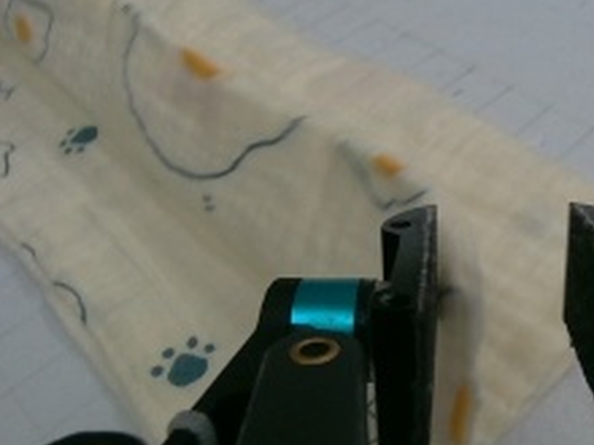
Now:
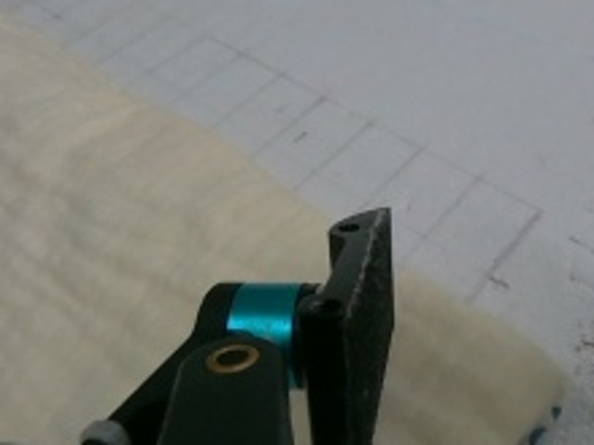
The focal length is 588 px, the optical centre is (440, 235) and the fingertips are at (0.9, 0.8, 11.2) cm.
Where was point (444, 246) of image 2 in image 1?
[568, 169]
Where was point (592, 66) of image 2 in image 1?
out of view
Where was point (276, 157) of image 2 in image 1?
[440, 105]
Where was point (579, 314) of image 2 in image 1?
out of view
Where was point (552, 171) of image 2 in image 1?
out of view
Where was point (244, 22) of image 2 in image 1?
[405, 13]
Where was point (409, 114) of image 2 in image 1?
[538, 84]
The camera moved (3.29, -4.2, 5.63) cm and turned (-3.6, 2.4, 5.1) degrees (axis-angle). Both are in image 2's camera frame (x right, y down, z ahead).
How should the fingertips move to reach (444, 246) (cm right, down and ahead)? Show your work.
Same point in image 1: (568, 169)
Lens distortion: small
Corrected for the turn = (568, 169) rotated by (3.6, -2.4, -5.1) degrees = (536, 122)
Disparity in y = 122 - 246 = -124 px
Pixels from centre = 122 - 235 = -113 px
Depth = (focal length * move down - pixels from centre * move ahead) / disparity = (588 * (-4.2) - (-113) * 5.63) / (-124) = (-2469.6 - (-636.19)) / (-124) = -1833.41 / (-124) = 14.8 cm
Right of the camera = (x - centre x) * depth / focal length = (444 - 440) * 14.8 / 588 = 0.1 cm
Down from the camera = (y - centre y) * depth / focal length = (246 - 235) * 14.8 / 588 = 0.3 cm
From the fingertips = (right, down, depth) - fingertips = (0.1, 0.3, 14.8) - (0.9, 0.8, 11.2) = (-0.8, -0.5, 3.6) cm
Would the fingertips close on that exact spot? no
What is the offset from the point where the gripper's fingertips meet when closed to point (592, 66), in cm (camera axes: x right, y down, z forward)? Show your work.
Same point in image 1: out of view, so can't triangulate
Estimated depth ~ 18.6 cm
Right of the camera = (x - centre x) * depth / focal length = (592 - 440) * 18.6 / 588 = 4.8 cm
Down from the camera = (y - centre y) * depth / focal length = (66 - 235) * 18.6 / 588 = -5.3 cm
From the fingertips = (right, down, depth) - fingertips = (4.8, -5.3, 18.6) - (0.9, 0.8, 11.2) = (3.9, -6.1, 7.4) cm
Would the fingertips close on that exact spot? no
